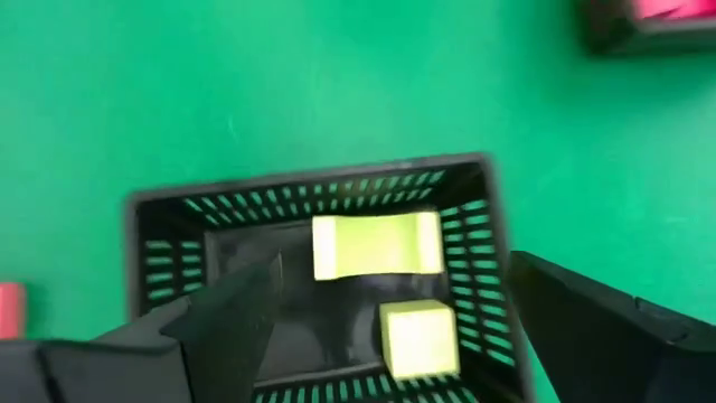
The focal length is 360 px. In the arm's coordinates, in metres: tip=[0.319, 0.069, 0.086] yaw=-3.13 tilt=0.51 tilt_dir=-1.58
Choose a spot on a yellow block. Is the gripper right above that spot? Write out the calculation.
Yellow block: at (386, 244)
Spot straight below the gripper: (381, 263)
Offset right in the picture: about 0.002 m
Offset up in the picture: about 0.009 m
Picture right, in the arm's axes = (cos(yaw), sin(yaw)) = (cos(-3.13), sin(-3.13)) = (-1.000, -0.012)
Picture up, in the arm's axes = (-sin(yaw), cos(yaw)) = (0.012, -1.000)
Move = offset right * picture right + offset up * picture up = 0.002 * (-1.000, -0.012) + 0.009 * (0.012, -1.000) = (-0.002, -0.009) m
Goal = tip + move = (0.319, 0.069) + (-0.002, -0.009) = (0.317, 0.060) m
Distance to move = sqrt((-0.002)^2 + (-0.009)^2) = 0.009 m
Lined up (within 0.02 m)? 0.009 < 0.02, so yes
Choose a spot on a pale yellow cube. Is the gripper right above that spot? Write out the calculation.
Pale yellow cube: at (418, 334)
Spot straight below the gripper: (381, 263)
Offset right in the picture: about 0.015 m
Offset up in the picture: about -0.028 m
Picture right, in the arm's axes = (cos(yaw), sin(yaw)) = (cos(-3.13), sin(-3.13)) = (-1.000, -0.012)
Picture up, in the arm's axes = (-sin(yaw), cos(yaw)) = (0.012, -1.000)
Move = offset right * picture right + offset up * picture up = 0.015 * (-1.000, -0.012) + (-0.028) * (0.012, -1.000) = (-0.015, 0.028) m
Goal = tip + move = (0.319, 0.069) + (-0.015, 0.028) = (0.304, 0.097) m
Distance to move = sqrt((-0.015)^2 + 0.028^2) = 0.032 m
Lined up (within 0.02 m)? 0.032 >= 0.02, so no
